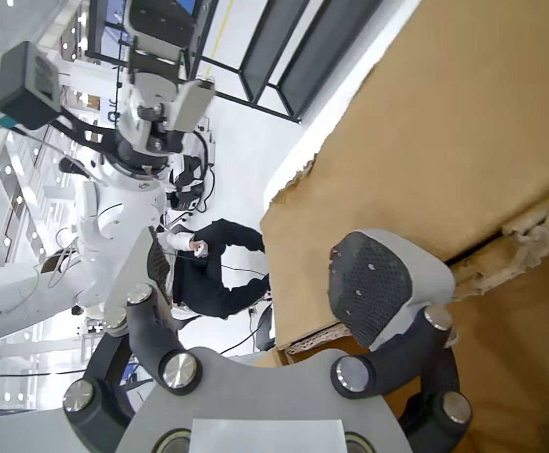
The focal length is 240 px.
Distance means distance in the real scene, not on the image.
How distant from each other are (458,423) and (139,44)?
0.320 m

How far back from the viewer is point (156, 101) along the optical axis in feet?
0.678

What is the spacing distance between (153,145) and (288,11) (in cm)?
116.3

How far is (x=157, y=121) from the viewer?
19.1cm

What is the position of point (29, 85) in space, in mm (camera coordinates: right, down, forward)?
(-190, -108, 158)

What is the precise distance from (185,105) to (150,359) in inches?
6.48

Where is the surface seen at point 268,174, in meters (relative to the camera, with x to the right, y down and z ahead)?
(-0.070, -0.378, 1.683)

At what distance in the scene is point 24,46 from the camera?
0.161m

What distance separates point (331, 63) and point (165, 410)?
1.440m

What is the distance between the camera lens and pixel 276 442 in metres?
0.062

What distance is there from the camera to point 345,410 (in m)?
0.067

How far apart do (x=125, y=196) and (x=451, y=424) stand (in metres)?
0.335

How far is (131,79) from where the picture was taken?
0.206 metres

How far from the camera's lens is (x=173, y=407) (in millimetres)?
66

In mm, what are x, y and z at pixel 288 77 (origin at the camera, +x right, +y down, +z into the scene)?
(67, -960, 1426)

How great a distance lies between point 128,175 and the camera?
0.256 meters

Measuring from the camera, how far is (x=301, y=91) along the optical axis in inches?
52.29
